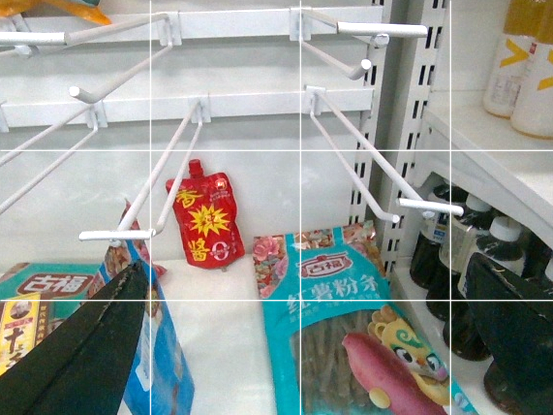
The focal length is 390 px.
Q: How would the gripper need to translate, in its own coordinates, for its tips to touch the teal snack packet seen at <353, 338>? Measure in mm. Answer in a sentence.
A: The end effector reaches the teal snack packet seen at <353, 338> with its fingertips after moving 89 mm to the right, 292 mm down and 217 mm forward.
